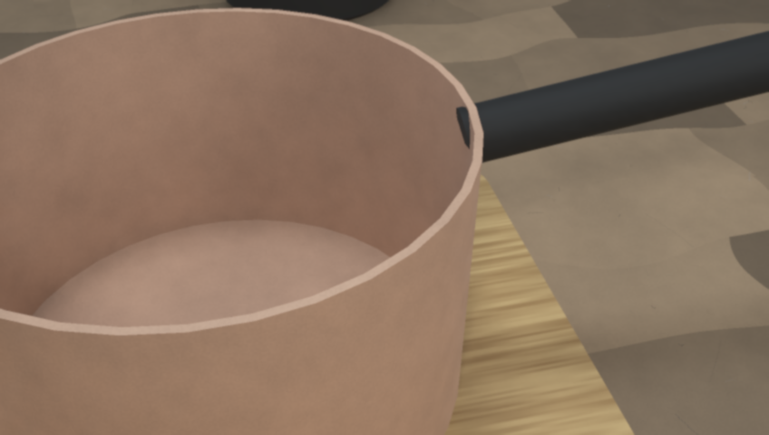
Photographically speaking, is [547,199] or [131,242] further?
[547,199]

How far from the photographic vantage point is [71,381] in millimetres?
249

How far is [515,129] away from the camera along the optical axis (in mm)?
322

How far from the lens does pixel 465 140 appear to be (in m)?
0.329

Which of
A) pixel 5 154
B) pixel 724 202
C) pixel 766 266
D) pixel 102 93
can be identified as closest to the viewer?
pixel 5 154

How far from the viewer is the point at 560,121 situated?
12.70 inches

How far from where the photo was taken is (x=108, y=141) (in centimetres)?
40.7

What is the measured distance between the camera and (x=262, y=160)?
435 millimetres

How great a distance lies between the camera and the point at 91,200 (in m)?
0.414

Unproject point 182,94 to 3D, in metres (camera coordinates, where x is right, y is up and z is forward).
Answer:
(-0.091, 0.056, 0.411)

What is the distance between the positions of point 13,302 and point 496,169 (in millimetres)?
254

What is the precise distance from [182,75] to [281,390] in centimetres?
19.4

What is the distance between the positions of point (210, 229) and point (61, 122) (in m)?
0.094

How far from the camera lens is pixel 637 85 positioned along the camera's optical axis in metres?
0.322

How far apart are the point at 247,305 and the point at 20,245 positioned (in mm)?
99

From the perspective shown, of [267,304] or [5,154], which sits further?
[267,304]

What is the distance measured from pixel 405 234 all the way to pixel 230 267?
0.084 metres

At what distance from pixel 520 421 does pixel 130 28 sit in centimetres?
23.0

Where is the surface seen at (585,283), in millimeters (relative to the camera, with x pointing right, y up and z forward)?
(94, -31, 424)

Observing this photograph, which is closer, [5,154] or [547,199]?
[5,154]

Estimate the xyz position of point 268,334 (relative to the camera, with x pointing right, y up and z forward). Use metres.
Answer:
(-0.031, -0.032, 0.244)

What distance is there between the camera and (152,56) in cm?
39.6

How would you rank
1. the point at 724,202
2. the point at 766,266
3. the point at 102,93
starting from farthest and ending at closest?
the point at 724,202 → the point at 766,266 → the point at 102,93
